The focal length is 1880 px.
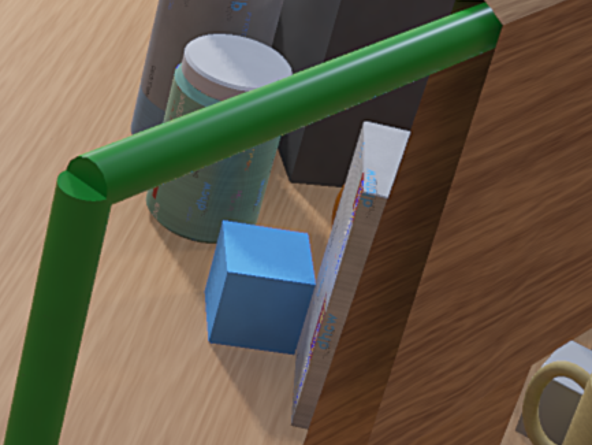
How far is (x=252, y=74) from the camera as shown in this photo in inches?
49.67

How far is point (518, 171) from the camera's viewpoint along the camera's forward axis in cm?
65.9

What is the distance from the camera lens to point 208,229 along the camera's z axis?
4.265ft

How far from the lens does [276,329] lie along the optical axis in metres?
1.22

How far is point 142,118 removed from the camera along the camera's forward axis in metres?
1.39

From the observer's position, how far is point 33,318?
48.8cm

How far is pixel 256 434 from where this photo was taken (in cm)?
115.2
